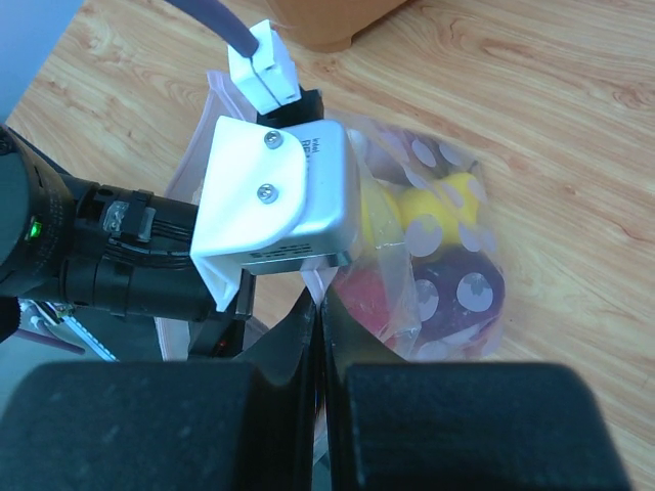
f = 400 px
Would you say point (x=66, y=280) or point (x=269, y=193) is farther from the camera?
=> point (x=66, y=280)
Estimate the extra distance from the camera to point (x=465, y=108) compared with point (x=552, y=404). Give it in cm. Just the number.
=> 35.8
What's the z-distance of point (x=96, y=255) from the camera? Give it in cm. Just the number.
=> 15.7
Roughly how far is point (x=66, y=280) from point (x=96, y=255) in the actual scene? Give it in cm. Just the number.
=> 1.6
